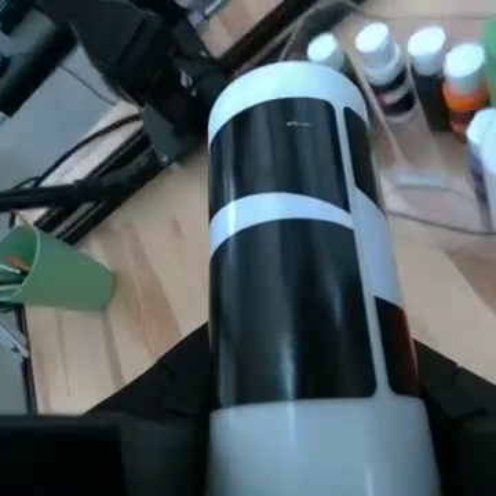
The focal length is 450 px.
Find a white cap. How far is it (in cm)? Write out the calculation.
Location: (426, 42)
Endpoints: (407, 50), (442, 50)
Apparent span = 442 - 407 = 35 px
Physical span ≈ 2.5 cm
Distance = focal length · physical span / apparent span = 450 · 2.5 / 35 = 32.1 cm
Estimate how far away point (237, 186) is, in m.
0.077
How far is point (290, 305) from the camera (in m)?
0.063
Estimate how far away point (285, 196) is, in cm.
7.2
